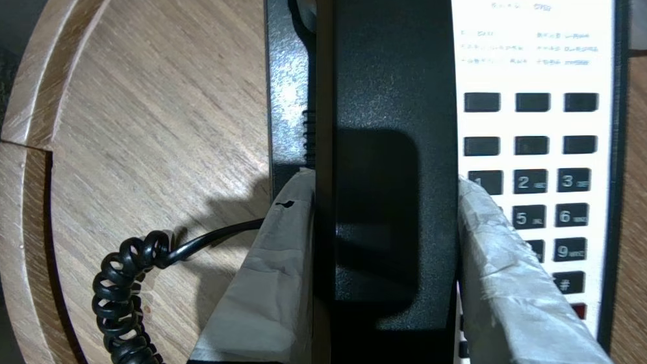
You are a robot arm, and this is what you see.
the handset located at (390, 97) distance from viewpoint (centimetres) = 11
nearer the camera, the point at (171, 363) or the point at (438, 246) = point at (438, 246)
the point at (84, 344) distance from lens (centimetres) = 19
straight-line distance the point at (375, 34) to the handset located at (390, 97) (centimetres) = 2
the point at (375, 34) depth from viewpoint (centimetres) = 12
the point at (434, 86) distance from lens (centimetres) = 11
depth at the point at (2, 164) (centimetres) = 19
